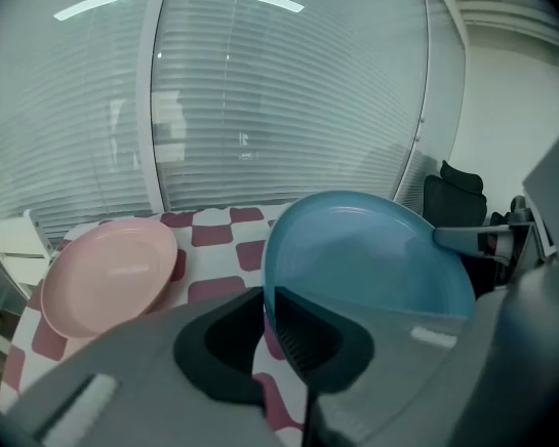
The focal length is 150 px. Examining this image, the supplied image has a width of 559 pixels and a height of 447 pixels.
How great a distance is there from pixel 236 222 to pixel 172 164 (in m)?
0.204

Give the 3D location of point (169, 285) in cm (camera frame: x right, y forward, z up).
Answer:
(-15.2, 18.2, -9.1)

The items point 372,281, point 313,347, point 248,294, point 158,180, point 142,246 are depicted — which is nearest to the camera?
point 313,347

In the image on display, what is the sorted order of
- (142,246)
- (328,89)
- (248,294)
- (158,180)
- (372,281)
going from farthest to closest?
(328,89) → (158,180) → (142,246) → (372,281) → (248,294)

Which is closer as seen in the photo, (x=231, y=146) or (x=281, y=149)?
(x=231, y=146)

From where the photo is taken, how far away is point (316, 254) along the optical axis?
0.538 feet

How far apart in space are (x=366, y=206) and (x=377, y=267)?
84mm

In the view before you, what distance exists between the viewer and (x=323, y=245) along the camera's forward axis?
17.1cm

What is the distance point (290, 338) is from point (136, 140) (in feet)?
1.359

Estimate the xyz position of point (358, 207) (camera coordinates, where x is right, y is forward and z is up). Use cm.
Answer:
(11.1, 20.5, 2.1)

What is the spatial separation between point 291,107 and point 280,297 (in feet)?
1.364

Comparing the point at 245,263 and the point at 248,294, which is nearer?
the point at 248,294

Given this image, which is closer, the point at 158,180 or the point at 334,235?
the point at 334,235

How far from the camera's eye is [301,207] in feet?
0.584

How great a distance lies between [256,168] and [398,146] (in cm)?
69.7

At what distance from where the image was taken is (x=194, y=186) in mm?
345

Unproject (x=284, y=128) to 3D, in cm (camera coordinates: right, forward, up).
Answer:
(1.6, 35.6, 24.5)

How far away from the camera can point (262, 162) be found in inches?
15.26

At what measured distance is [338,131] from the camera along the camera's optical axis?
0.426 metres

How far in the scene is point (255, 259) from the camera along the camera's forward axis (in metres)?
0.259

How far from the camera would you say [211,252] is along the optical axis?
9.88 inches

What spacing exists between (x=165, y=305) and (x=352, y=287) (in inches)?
8.90

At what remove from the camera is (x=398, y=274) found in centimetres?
16.5
